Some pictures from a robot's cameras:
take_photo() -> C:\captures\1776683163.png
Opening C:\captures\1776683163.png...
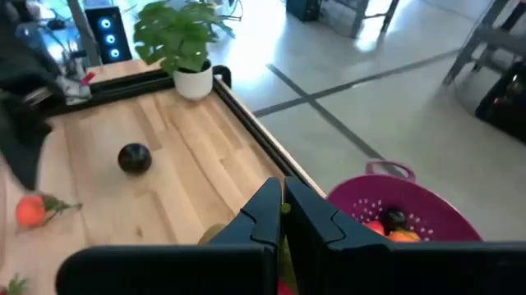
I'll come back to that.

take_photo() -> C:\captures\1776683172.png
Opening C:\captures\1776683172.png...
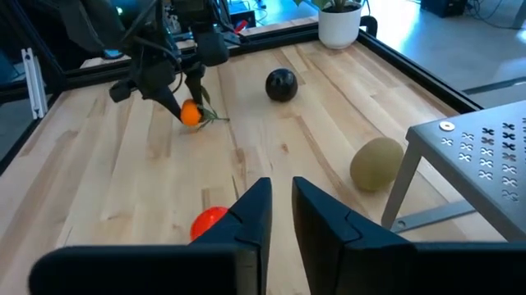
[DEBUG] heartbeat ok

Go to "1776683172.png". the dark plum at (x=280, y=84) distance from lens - 0.5m
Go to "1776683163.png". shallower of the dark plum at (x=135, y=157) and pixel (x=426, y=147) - the dark plum at (x=135, y=157)
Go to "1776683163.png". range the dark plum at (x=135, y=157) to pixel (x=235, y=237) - 0.5m
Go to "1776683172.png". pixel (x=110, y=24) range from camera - 0.3m
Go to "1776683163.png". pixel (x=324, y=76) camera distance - 2.5m
